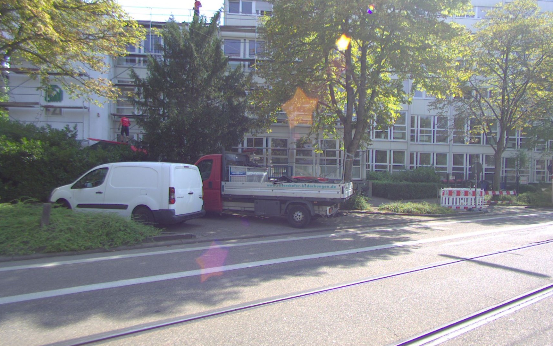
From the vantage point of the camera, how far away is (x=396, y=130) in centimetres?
3190

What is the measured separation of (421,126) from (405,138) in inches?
142

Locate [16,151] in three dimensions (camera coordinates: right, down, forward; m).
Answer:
(-9.41, -0.73, 11.24)

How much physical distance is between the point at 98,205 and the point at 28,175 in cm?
532

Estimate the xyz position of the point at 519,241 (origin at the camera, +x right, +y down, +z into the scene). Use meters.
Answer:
(5.58, 1.52, 7.36)

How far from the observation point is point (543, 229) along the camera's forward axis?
944cm

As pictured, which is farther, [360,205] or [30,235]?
[360,205]

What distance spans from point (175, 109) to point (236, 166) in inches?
180

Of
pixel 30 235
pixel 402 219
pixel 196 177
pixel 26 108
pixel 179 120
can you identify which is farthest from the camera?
pixel 26 108

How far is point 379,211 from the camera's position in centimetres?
1304

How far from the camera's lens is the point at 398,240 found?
295 inches

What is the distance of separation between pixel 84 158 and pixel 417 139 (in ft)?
102

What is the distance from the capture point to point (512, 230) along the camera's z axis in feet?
29.9

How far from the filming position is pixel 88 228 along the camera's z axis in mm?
6559

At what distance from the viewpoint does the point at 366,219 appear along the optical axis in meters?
10.8

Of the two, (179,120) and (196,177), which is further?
(179,120)

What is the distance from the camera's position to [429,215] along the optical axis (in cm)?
1214

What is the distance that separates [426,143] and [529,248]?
29360 millimetres

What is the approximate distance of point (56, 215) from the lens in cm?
668

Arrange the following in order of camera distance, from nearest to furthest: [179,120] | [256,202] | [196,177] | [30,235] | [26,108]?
[30,235] → [196,177] → [256,202] → [179,120] → [26,108]

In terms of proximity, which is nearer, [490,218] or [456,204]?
[490,218]

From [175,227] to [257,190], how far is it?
264cm

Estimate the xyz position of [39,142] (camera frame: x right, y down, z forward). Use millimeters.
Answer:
(-10269, -1244, 13472)
